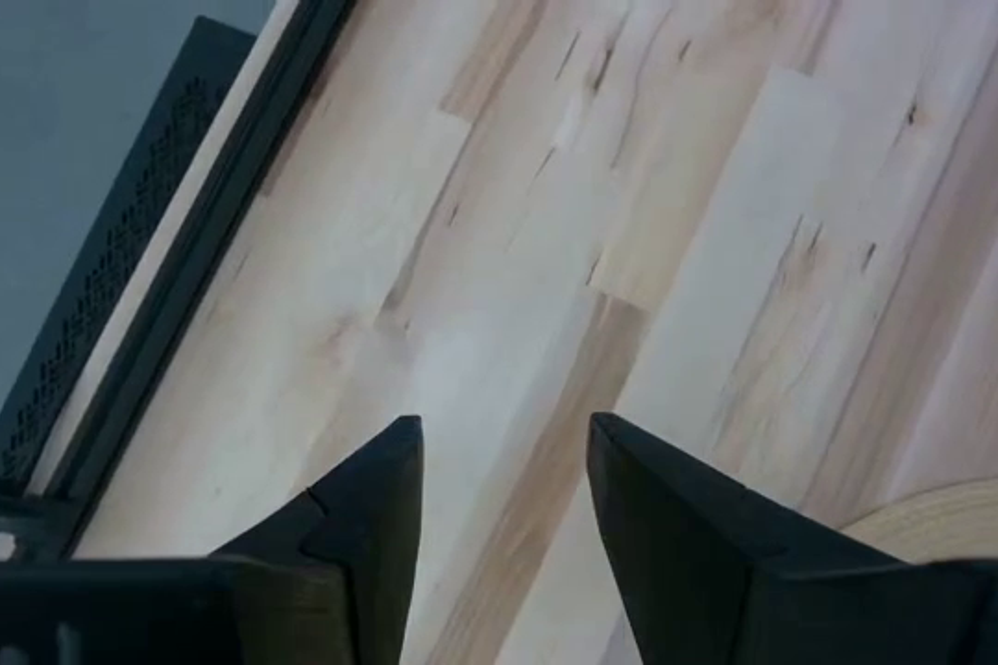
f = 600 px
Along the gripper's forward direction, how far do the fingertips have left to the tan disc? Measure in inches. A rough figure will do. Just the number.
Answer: 5
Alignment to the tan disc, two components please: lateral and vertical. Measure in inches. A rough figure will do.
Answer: 9 to the right, 5 down
